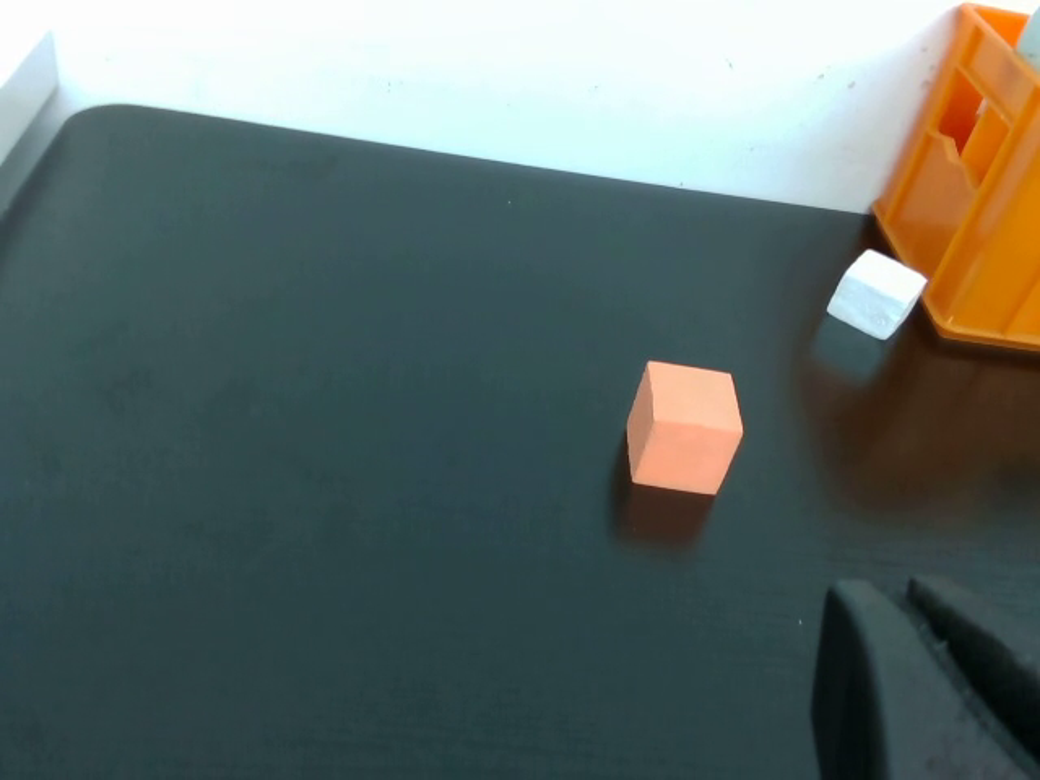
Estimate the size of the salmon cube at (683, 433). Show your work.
True size ≈ 5.1 cm
Opposite edges: (674, 489), (694, 368)
Apparent size = sqrt((694 - 674)^2 + (489 - 368)^2) = 123 px
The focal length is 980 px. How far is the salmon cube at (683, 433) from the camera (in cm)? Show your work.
Distance = focal length * true size / apparent size = 980 * 5.1 / 123 = 40.6 cm
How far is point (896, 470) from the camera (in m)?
0.443
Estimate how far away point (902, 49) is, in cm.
57.4
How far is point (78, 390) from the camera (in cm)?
39.3
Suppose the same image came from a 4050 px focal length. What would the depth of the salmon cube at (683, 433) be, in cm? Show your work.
Distance = focal length * true size / apparent size = 4050 * 5.1 / 123 = 167.9 cm
